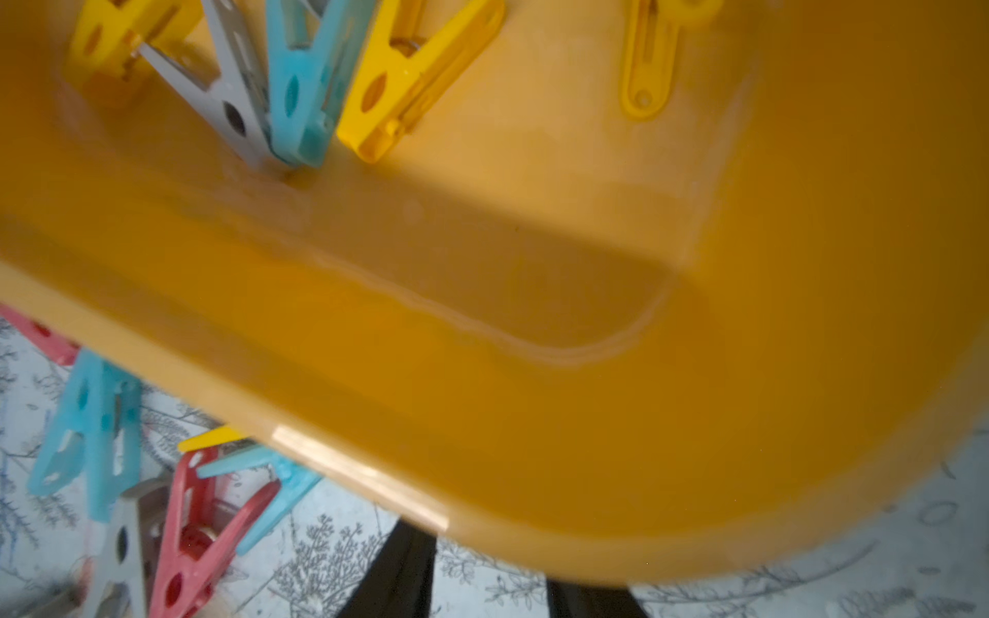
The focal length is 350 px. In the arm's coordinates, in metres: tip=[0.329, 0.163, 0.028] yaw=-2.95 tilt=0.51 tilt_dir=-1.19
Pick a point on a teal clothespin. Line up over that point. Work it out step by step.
Teal clothespin: pixel (296, 477)
Where the gripper would land: (496, 480)
Gap right in the image ≈ -0.064 m
Gap up in the image ≈ -0.001 m
Image right, in the arm's axes = (cos(yaw), sin(yaw)) = (cos(-2.95), sin(-2.95)) = (-0.982, -0.190)
Image up, in the arm's axes = (-sin(yaw), cos(yaw)) = (0.190, -0.982)
Move = gap right · image right + gap up · image up = -0.064 · (-0.982, -0.190) + (-0.001) · (0.190, -0.982) = (0.063, 0.013) m
New position = tip + move = (0.329, 0.163) + (0.063, 0.013) = (0.392, 0.176) m
Length of the move = √(0.063² + 0.013²) = 0.064 m
Lined up before the move (within 0.02 m)? 0.064 ≥ 0.02, so no
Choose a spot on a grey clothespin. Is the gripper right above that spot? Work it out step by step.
Grey clothespin: pixel (129, 559)
Where the gripper would land: (496, 480)
Gap right in the image ≈ -0.120 m
Gap up in the image ≈ -0.027 m
Image right, in the arm's axes = (cos(yaw), sin(yaw)) = (cos(-2.95), sin(-2.95)) = (-0.982, -0.190)
Image up, in the arm's axes = (-sin(yaw), cos(yaw)) = (0.190, -0.982)
Move = gap right · image right + gap up · image up = -0.120 · (-0.982, -0.190) + (-0.027) · (0.190, -0.982) = (0.113, 0.049) m
New position = tip + move = (0.329, 0.163) + (0.113, 0.049) = (0.442, 0.212) m
Length of the move = √(0.113² + 0.049²) = 0.123 m
Lined up (within 0.02 m)? 0.123 ≥ 0.02, so no
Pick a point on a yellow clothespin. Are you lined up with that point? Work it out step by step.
Yellow clothespin: pixel (407, 71)
Where the gripper would land: (496, 480)
Gap right in the image ≈ -0.024 m
Gap up in the image ≈ 0.112 m
Image right, in the arm's axes = (cos(yaw), sin(yaw)) = (cos(-2.95), sin(-2.95)) = (-0.982, -0.190)
Image up, in the arm's axes = (-sin(yaw), cos(yaw)) = (0.190, -0.982)
Move = gap right · image right + gap up · image up = -0.024 · (-0.982, -0.190) + 0.112 · (0.190, -0.982) = (0.045, -0.105) m
New position = tip + move = (0.329, 0.163) + (0.045, -0.105) = (0.374, 0.058) m
Length of the move = √(0.045² + (-0.105)²) = 0.114 m
Lined up (within 0.02 m)? 0.114 ≥ 0.02, so no
